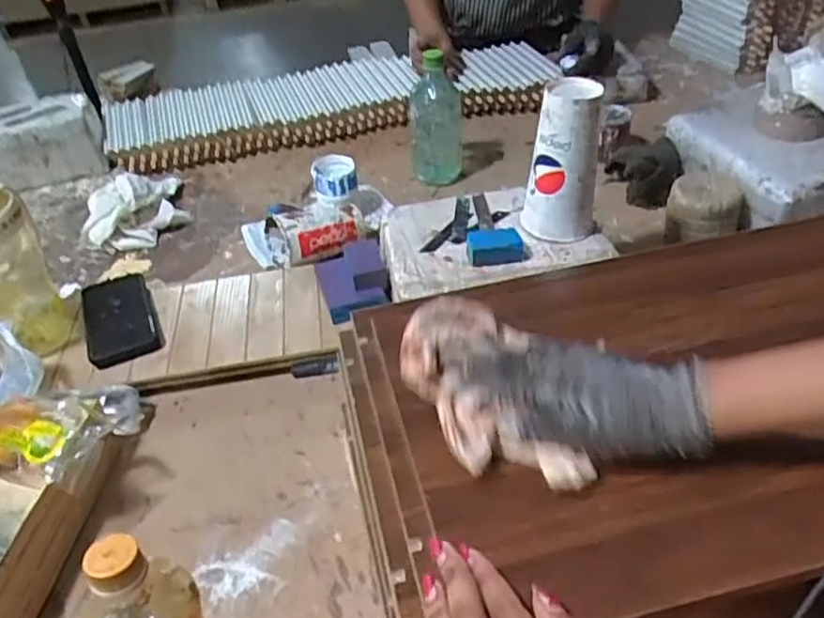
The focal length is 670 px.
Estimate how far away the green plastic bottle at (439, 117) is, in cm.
106.9
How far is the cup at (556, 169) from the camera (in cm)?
77.7
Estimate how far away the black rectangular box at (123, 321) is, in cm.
87.8
